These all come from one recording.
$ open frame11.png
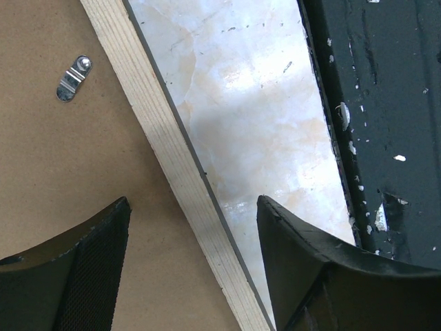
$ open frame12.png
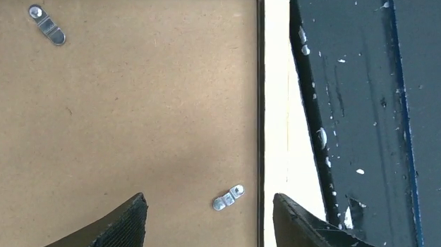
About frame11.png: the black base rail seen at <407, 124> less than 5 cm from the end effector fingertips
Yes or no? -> no
